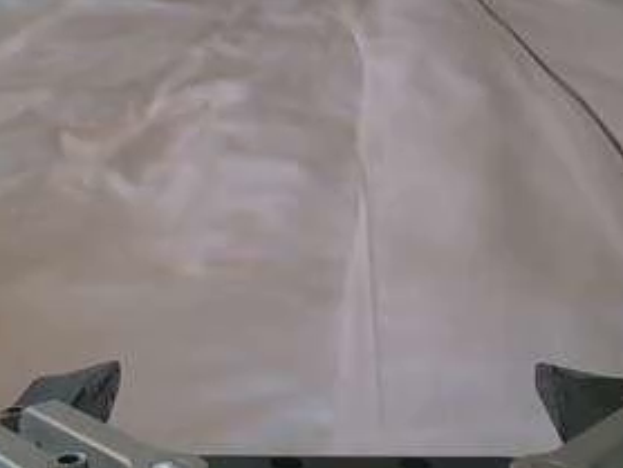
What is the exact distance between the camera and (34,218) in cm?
69.0

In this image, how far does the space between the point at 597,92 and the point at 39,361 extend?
1.610 ft

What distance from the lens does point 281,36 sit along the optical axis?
1.27 metres

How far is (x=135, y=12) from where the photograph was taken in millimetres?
1422

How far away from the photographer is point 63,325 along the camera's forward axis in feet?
1.76

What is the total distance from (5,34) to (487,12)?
27.26 inches

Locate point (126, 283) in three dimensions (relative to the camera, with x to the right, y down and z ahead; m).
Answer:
(-0.123, 0.032, 0.583)

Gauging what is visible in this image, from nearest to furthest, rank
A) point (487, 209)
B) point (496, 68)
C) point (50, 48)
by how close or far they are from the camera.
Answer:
point (487, 209)
point (496, 68)
point (50, 48)

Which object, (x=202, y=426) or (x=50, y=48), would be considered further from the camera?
(x=50, y=48)

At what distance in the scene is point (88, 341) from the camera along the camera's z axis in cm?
51.7

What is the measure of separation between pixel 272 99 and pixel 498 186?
0.35 meters

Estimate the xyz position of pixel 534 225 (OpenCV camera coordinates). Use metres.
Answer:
(0.135, -0.006, 0.536)

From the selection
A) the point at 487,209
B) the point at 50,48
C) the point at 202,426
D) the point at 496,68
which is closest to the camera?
the point at 202,426

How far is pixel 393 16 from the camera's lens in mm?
1163

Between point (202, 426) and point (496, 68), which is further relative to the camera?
point (496, 68)

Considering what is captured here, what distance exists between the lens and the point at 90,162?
78.0cm

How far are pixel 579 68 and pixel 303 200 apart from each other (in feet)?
0.99

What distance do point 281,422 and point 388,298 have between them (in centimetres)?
10.0

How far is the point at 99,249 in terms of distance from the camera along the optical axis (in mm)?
637

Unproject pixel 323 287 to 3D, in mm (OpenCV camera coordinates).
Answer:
(7, 33, 552)

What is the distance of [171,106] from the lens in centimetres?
92.6

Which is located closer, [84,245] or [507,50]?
[84,245]

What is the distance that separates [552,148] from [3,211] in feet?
1.41
